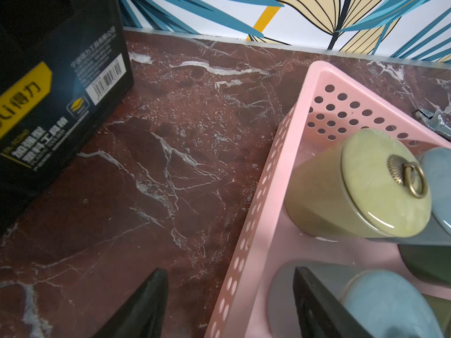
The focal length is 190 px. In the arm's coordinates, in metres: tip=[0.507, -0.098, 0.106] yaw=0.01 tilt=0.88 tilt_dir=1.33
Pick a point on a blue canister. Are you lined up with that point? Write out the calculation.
Blue canister: at (384, 304)
Where the gripper would land, going straight down: (203, 263)
Offset right in the picture: about 0.088 m
Offset up in the picture: about -0.016 m
Picture right, in the arm's axes = (cos(yaw), sin(yaw)) = (cos(0.01), sin(0.01)) = (1.000, 0.010)
Picture up, in the arm's axes = (-sin(yaw), cos(yaw)) = (-0.010, 1.000)
Move = offset right * picture right + offset up * picture up = 0.088 * (1.000, 0.010) + (-0.016) * (-0.010, 1.000) = (0.088, -0.015) m
Goal = tip + move = (0.507, -0.098) + (0.088, -0.015) = (0.595, -0.113) m
Distance to move = sqrt(0.088^2 + (-0.015)^2) = 0.089 m
Lined up (within 0.02 m)? 0.089 >= 0.02, so no
